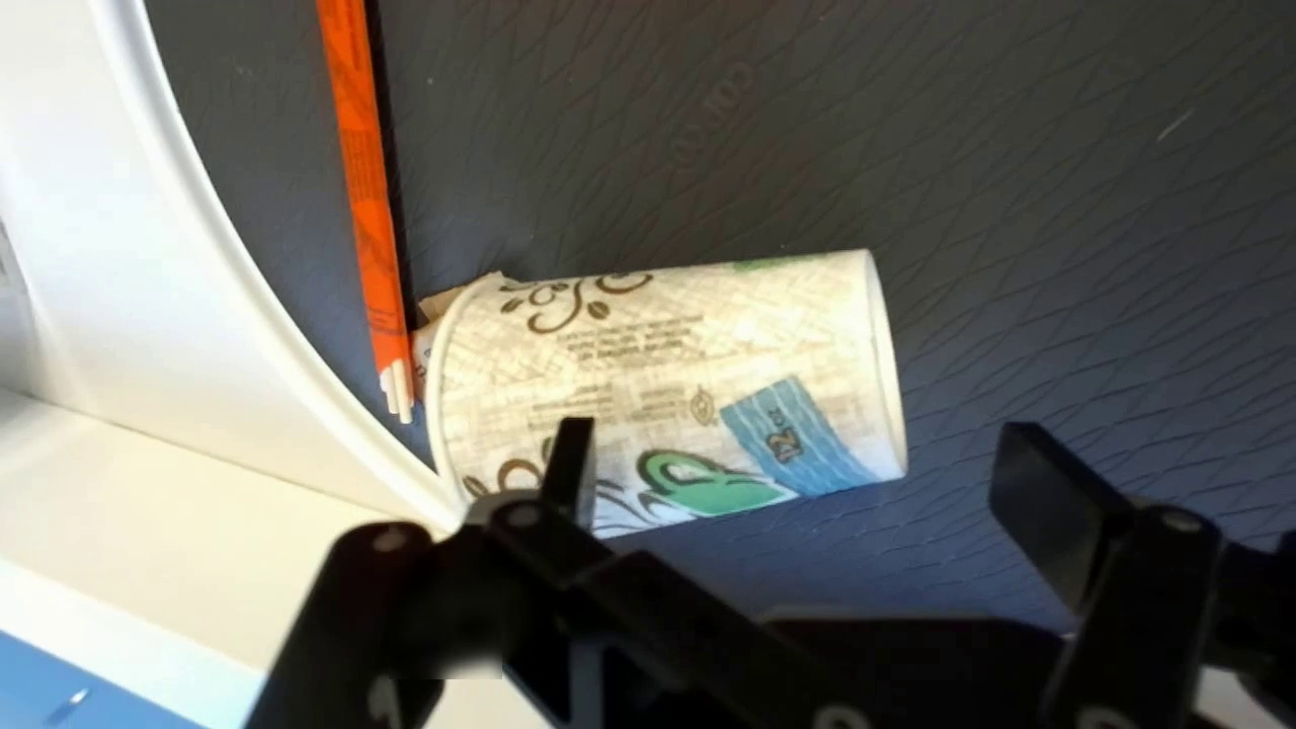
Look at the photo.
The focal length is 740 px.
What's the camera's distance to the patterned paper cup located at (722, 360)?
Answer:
17.6 cm
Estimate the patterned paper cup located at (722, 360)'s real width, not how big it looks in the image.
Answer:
6.7 cm
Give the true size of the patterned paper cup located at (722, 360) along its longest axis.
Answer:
11.6 cm
